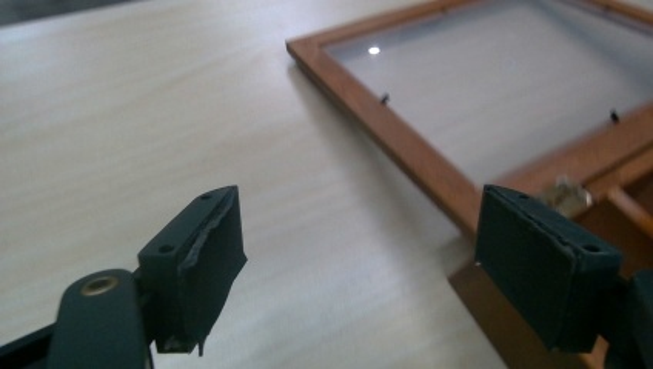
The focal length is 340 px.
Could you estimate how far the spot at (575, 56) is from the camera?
281 mm

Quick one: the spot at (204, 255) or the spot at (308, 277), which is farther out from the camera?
the spot at (308, 277)

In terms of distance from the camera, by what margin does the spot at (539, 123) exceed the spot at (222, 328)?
80 mm

